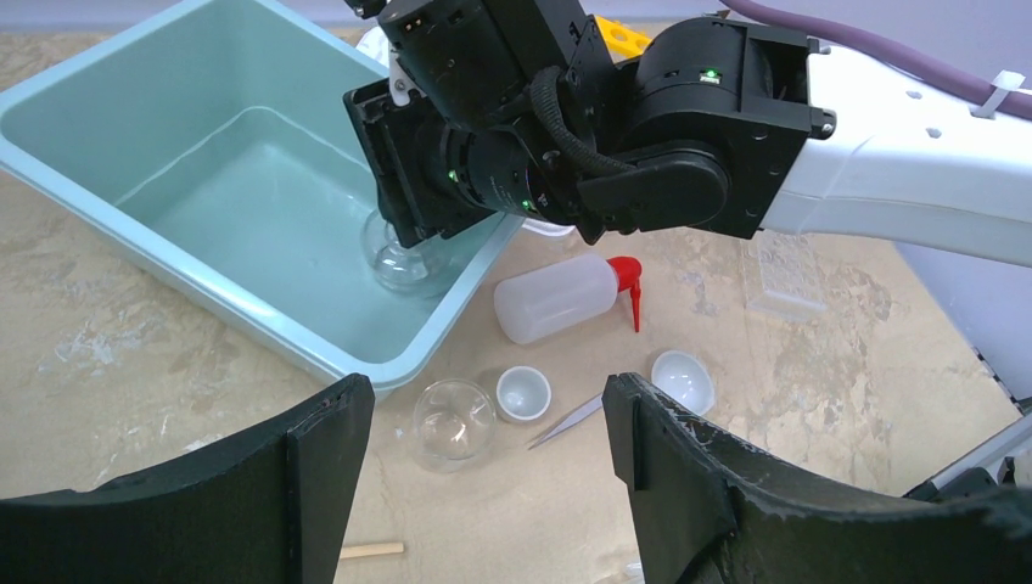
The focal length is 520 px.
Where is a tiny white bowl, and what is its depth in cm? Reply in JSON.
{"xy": [525, 389], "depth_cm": 42.9}
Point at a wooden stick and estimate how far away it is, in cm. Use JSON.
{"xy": [377, 548], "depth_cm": 36.5}
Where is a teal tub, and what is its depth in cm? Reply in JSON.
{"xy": [180, 133], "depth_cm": 42.0}
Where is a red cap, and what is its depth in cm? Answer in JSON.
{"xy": [624, 264], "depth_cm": 50.5}
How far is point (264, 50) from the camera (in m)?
0.418
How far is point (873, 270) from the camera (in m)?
0.669
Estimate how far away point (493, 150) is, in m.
0.239
